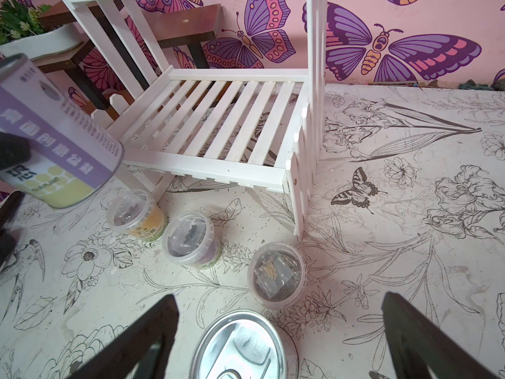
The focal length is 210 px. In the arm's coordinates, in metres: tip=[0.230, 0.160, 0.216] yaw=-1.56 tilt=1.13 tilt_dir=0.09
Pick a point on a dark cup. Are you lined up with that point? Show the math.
Dark cup: pixel (191, 238)
Where the gripper would land if it went straight down: (307, 343)
Gap right in the image ~ -0.149 m
Gap up in the image ~ 0.107 m
Image right, in the arm's axes = (cos(yaw), sin(yaw)) = (cos(-1.56), sin(-1.56)) = (0.011, -1.000)
Image up, in the arm's axes = (-sin(yaw), cos(yaw)) = (1.000, 0.011)
Move = gap right * image right + gap up * image up = -0.149 * (0.011, -1.000) + 0.107 * (1.000, 0.011) = (0.105, 0.150) m
Target = tip + move = (0.230, 0.160) + (0.105, 0.150) = (0.335, 0.310) m
Distance to move = sqrt(0.105**2 + 0.150**2) = 0.183 m
Lined up (within 0.02 m)? 0.183 >= 0.02, so no
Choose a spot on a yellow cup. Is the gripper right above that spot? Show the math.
Yellow cup: pixel (135, 214)
Where the gripper would land if it went straight down: (307, 343)
Gap right in the image ~ -0.254 m
Gap up in the image ~ 0.150 m
Image right, in the arm's axes = (cos(yaw), sin(yaw)) = (cos(-1.56), sin(-1.56)) = (0.011, -1.000)
Image up, in the arm's axes = (-sin(yaw), cos(yaw)) = (1.000, 0.011)
Move = gap right * image right + gap up * image up = -0.254 * (0.011, -1.000) + 0.150 * (1.000, 0.011) = (0.147, 0.256) m
Target = tip + move = (0.230, 0.160) + (0.147, 0.256) = (0.377, 0.416) m
Distance to move = sqrt(0.147**2 + 0.256**2) = 0.295 m
Lined up (within 0.02 m)? 0.295 >= 0.02, so no
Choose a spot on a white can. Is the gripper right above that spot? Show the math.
White can: pixel (58, 130)
Where the gripper would land if it went straight down: (307, 343)
Gap right in the image ~ -0.157 m
Gap up in the image ~ 0.101 m
Image right, in the arm's axes = (cos(yaw), sin(yaw)) = (cos(-1.56), sin(-1.56)) = (0.011, -1.000)
Image up, in the arm's axes = (-sin(yaw), cos(yaw)) = (1.000, 0.011)
Move = gap right * image right + gap up * image up = -0.157 * (0.011, -1.000) + 0.101 * (1.000, 0.011) = (0.099, 0.158) m
Target = tip + move = (0.230, 0.160) + (0.099, 0.158) = (0.329, 0.318) m
Distance to move = sqrt(0.099**2 + 0.158**2) = 0.186 m
Lined up (within 0.02 m)? 0.186 >= 0.02, so no
